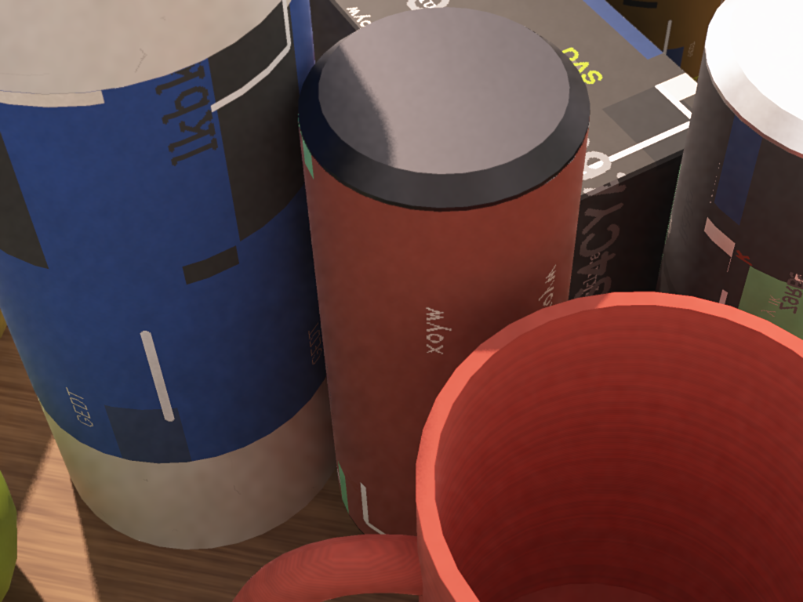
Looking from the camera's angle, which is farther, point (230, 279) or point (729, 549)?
point (729, 549)

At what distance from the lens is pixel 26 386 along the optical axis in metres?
0.357

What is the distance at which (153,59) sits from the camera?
0.679ft

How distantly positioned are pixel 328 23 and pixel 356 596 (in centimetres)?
15.6

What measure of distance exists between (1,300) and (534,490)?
119 mm

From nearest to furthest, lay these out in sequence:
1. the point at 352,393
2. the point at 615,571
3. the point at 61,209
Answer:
the point at 61,209 < the point at 352,393 < the point at 615,571

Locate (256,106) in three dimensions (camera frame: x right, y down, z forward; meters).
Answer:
(-0.026, -0.035, 0.229)

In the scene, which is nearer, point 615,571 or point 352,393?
point 352,393

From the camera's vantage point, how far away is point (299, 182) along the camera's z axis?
25.5 cm

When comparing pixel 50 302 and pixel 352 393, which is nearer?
pixel 50 302

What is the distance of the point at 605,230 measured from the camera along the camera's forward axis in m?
0.315

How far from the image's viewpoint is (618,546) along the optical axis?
296mm

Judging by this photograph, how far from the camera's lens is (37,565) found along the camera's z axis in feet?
1.055

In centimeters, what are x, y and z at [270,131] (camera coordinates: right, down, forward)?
(-2.4, -3.1, 23.6)

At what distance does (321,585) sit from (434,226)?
6.3cm

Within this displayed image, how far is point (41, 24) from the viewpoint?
0.197 m

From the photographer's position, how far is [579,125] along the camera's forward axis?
228mm

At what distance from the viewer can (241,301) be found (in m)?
0.259

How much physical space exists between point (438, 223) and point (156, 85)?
0.171 feet

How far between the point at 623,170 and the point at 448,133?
0.094 metres

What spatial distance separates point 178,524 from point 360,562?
0.364ft

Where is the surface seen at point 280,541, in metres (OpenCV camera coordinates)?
(-0.030, 0.060, 0.324)

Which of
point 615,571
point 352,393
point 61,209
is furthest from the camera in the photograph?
point 615,571
